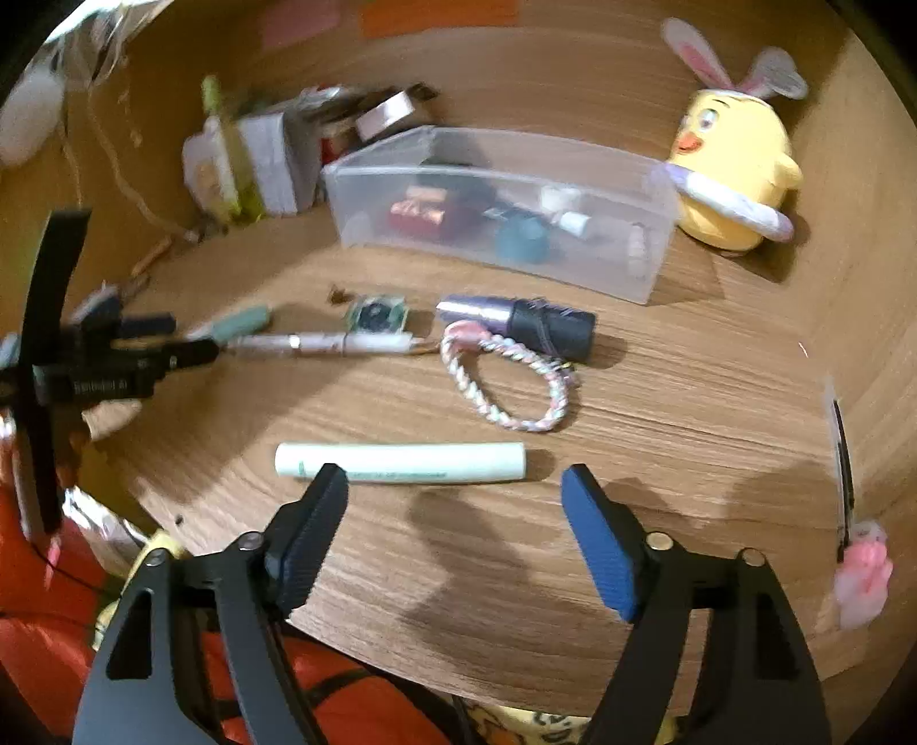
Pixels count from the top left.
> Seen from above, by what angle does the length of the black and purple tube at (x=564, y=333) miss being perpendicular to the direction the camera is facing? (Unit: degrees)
25 degrees
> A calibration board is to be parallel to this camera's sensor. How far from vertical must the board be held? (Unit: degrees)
48 degrees
